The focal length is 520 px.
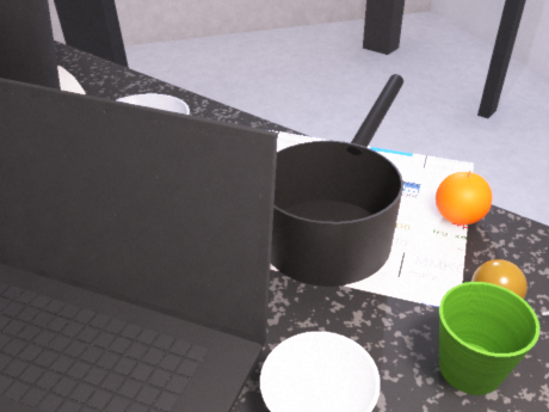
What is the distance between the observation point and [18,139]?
0.53 m

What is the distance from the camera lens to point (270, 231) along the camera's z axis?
46.1 cm

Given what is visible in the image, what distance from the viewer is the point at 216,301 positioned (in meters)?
0.52

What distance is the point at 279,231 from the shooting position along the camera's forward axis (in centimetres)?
57.1

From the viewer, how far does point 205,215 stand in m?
0.48

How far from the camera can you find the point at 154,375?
0.49 metres

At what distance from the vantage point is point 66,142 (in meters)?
0.51

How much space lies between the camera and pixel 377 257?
59.0cm

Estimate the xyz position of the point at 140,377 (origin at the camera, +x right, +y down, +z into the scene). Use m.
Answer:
(-0.125, 0.162, 0.489)

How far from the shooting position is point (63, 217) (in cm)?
55.1
